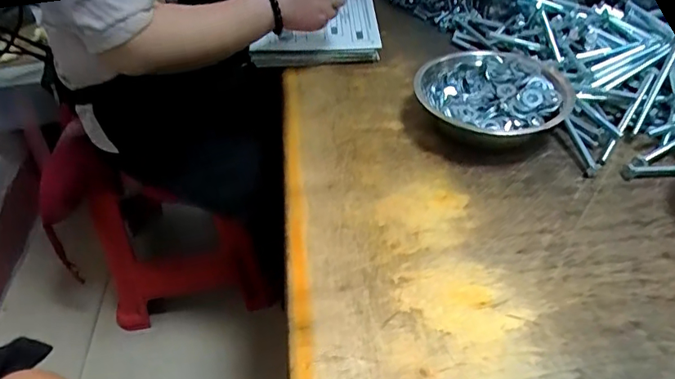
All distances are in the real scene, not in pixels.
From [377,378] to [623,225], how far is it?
1.012ft

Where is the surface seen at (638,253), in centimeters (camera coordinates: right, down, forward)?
(29.4, 6.3, 49.7)

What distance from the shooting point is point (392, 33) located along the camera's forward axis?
2.809 ft

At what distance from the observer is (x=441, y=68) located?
66.8 centimetres

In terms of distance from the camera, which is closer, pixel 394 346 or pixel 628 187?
pixel 394 346

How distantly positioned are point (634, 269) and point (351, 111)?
0.37m

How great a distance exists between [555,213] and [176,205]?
0.70 meters

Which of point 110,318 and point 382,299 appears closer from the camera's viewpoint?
point 382,299

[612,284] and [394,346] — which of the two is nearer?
[394,346]

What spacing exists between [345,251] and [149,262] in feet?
2.59

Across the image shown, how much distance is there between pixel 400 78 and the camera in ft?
2.51

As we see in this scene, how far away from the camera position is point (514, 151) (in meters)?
0.61

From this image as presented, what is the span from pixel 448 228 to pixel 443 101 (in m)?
0.20

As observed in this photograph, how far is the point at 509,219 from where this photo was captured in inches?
20.83

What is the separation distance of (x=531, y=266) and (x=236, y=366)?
103.1 centimetres

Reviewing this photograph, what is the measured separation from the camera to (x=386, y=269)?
48.6 cm

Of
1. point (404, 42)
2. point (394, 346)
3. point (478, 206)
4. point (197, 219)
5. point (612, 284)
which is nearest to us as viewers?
point (394, 346)

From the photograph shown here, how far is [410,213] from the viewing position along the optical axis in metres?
0.54

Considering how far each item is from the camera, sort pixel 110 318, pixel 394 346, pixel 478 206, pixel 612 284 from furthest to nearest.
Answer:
pixel 110 318 → pixel 478 206 → pixel 612 284 → pixel 394 346

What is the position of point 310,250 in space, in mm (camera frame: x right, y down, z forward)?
(-26, 60, 500)

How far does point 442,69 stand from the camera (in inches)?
26.43

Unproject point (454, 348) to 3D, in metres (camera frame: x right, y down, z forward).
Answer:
(0.099, 0.134, 0.427)

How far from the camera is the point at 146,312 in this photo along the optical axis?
125.0 centimetres
